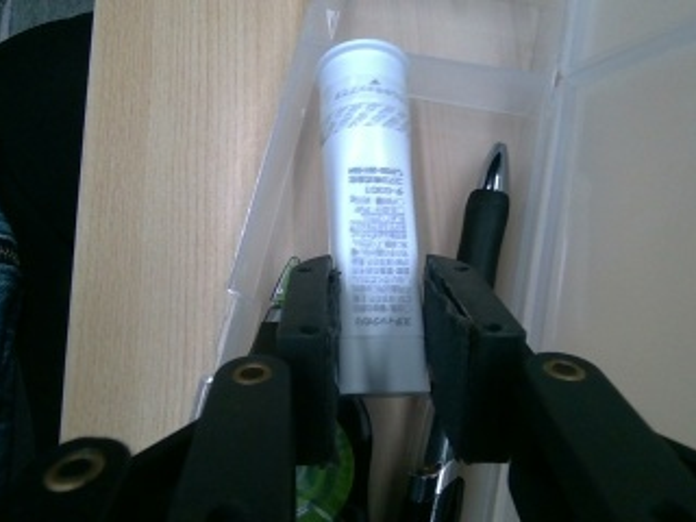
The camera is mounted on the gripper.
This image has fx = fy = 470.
In this photo, of the black pen at (481, 222) and pixel (316, 392), the more distant one is the black pen at (481, 222).
Pixel (631, 35) lies at a distance from pixel (270, 423) of about 159mm.
In this image, the depth of pixel (244, 42) is roughly 154mm.
Depth comparison of pixel (270, 423) and pixel (533, 168): the farther is pixel (533, 168).
